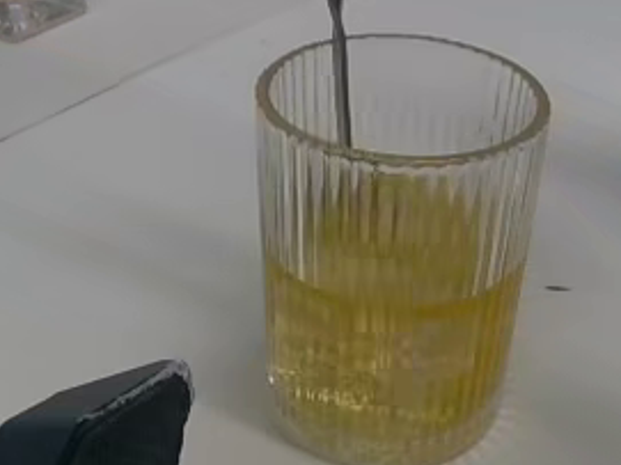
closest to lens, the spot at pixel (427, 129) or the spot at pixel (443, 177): the spot at pixel (443, 177)
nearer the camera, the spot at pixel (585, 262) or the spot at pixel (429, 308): the spot at pixel (429, 308)
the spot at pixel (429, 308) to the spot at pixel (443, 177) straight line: 0.034m
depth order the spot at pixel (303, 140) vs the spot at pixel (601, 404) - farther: the spot at pixel (601, 404)
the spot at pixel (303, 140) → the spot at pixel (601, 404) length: 0.123m
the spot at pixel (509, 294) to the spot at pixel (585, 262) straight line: 0.103m
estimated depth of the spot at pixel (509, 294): 0.218m
